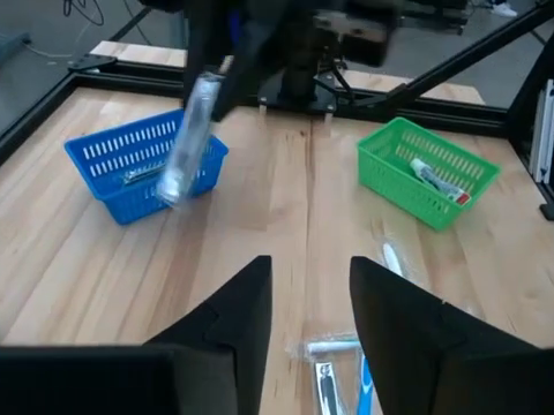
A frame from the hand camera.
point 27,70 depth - 231.8cm.
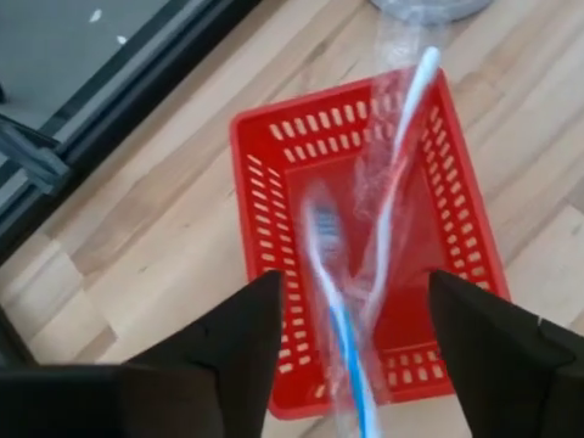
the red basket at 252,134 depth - 21.7cm.
